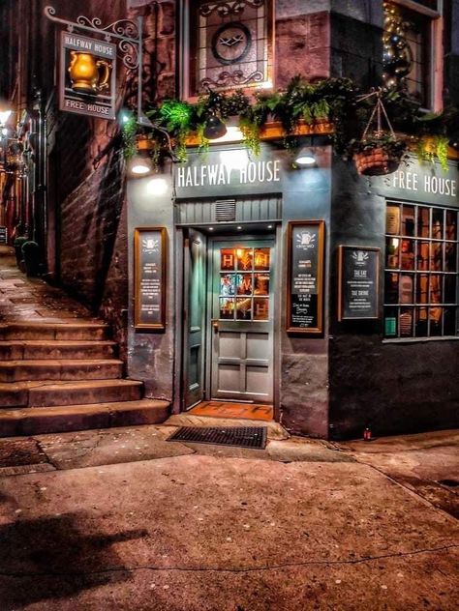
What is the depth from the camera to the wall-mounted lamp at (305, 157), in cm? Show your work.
Opposite edges: (294, 160), (316, 160)
Real size across the line of sight: about 29.1 cm
Size in pixels = 316 - 294 = 22 px
Focal length: about 470 px
Depth = focal length * real size / size in pixels = 470 * 29.1 / 22 = 621.7 cm
